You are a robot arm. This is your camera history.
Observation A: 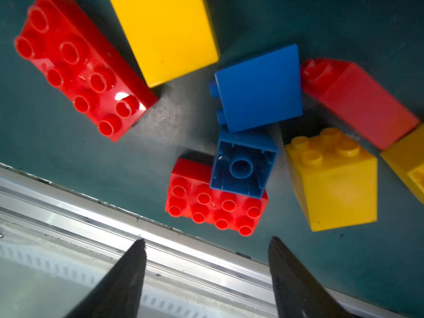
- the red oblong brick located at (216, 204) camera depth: 12.1 cm.
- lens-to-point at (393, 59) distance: 9.3 cm.
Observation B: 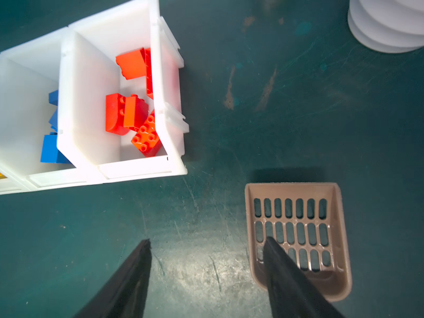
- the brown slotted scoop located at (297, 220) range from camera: 20.3 cm.
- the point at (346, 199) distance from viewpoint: 19.9 cm.
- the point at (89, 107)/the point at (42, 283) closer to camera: The point at (89, 107).
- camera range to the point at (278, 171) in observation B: 21.5 cm.
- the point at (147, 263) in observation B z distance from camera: 9.4 cm.
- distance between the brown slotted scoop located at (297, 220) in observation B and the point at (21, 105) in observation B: 39.3 cm.
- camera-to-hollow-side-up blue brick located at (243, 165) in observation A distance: 10.7 cm.
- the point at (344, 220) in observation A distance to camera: 10.3 cm.
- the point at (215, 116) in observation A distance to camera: 11.2 cm.
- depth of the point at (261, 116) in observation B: 22.4 cm.
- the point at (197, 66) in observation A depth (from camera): 7.1 cm.
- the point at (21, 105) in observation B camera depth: 24.1 cm.
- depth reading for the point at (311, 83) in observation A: 8.0 cm.
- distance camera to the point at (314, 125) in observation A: 11.1 cm.
